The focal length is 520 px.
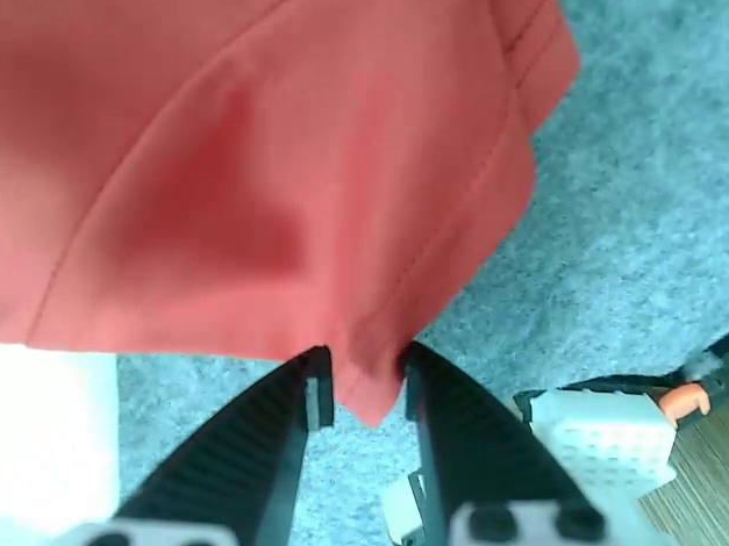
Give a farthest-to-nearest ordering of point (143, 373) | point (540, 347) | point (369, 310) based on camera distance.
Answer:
1. point (540, 347)
2. point (143, 373)
3. point (369, 310)

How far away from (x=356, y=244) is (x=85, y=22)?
0.216 ft

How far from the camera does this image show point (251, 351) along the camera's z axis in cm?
13.3

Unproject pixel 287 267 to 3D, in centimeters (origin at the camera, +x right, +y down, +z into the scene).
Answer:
(-1.8, -0.1, 12.4)

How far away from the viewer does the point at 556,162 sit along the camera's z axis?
0.452ft

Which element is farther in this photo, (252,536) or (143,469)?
(143,469)

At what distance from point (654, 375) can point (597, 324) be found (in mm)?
48

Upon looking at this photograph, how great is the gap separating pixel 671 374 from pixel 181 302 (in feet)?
0.61

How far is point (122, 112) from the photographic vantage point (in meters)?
0.10

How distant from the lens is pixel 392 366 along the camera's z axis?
135 millimetres

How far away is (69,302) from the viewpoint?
110 mm

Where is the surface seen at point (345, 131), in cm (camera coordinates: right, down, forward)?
(-0.4, -2.9, 10.9)

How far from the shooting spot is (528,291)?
0.16 m

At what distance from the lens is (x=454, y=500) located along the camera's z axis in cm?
8.1

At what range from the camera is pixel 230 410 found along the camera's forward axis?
10.5cm

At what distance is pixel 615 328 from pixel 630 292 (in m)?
0.02

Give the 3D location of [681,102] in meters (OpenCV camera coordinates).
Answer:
(0.081, -0.043, 0.134)

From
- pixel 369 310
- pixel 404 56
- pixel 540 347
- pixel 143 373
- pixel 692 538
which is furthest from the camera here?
pixel 692 538

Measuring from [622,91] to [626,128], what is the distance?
11mm

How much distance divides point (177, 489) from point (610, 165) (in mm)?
129

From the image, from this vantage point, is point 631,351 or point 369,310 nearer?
point 369,310

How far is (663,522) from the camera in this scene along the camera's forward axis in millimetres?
324

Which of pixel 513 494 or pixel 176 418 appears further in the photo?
pixel 176 418
